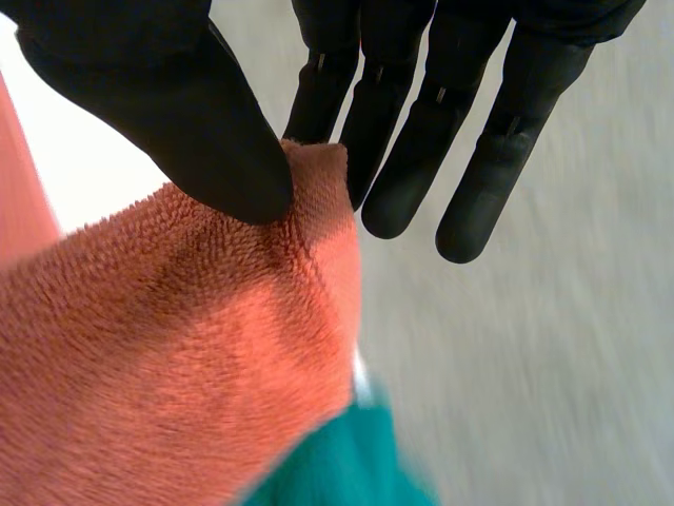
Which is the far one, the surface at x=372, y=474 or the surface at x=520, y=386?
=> The surface at x=520, y=386.
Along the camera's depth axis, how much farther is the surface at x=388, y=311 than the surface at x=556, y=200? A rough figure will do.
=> 8 centimetres.
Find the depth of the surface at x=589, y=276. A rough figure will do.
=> 51 centimetres.
